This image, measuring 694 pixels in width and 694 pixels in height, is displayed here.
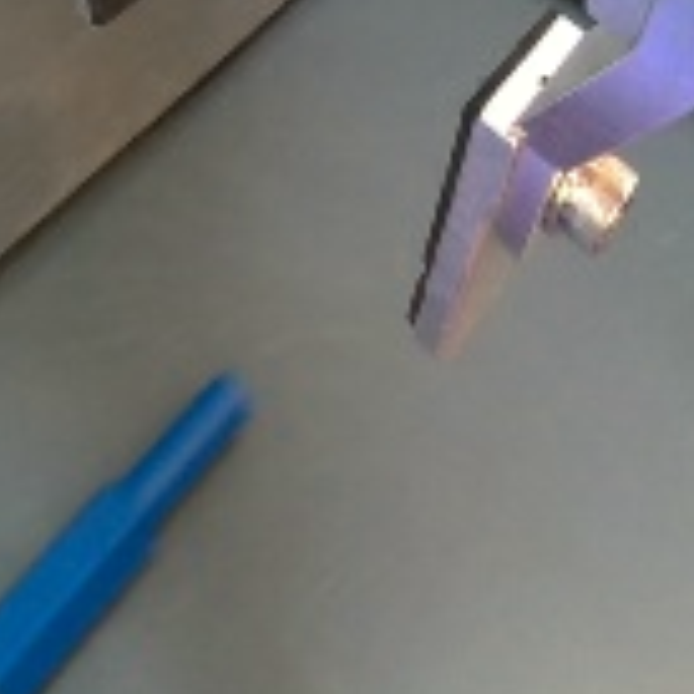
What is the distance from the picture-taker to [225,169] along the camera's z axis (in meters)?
0.311

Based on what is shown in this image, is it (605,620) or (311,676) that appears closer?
(311,676)

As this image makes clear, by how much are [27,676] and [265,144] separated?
0.586 ft

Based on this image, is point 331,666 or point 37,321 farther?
point 37,321

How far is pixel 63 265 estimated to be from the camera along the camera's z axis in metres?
0.281

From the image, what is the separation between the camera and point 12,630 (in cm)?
20.8

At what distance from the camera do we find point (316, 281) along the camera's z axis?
29.6 centimetres

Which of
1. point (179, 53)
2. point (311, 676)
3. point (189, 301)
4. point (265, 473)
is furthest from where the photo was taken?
point (179, 53)

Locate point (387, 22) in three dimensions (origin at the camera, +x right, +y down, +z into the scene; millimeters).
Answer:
(18, -110, 361)

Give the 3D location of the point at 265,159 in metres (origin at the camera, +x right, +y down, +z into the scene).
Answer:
(-0.033, -0.057, 0.317)

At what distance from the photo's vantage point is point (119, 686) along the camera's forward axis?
0.745 feet

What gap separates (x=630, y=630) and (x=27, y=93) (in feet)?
0.789

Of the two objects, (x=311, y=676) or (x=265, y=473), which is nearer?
(x=311, y=676)

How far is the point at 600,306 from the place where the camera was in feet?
1.025

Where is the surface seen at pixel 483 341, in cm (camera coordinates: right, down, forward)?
(4.8, -0.2, 29.7)

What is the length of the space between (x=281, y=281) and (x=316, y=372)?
0.031m

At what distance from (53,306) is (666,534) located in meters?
0.214

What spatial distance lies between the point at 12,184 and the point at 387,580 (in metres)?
0.164

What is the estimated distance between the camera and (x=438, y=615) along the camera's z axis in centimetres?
25.3

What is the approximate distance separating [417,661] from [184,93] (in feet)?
0.624

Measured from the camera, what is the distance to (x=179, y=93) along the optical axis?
12.34 inches

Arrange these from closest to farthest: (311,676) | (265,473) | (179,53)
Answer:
(311,676), (265,473), (179,53)

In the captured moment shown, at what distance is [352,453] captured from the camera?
0.887 ft
